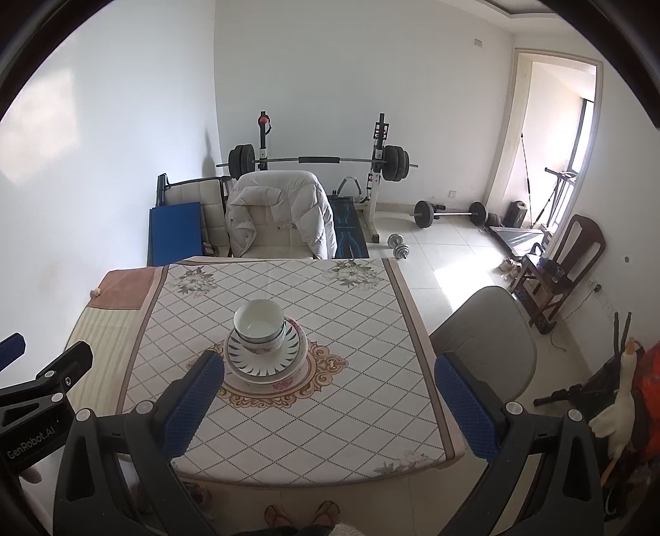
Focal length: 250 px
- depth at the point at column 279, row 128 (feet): 6.5
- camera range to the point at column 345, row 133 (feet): 6.8
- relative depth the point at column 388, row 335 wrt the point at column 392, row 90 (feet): -3.7
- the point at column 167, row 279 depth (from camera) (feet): 2.6
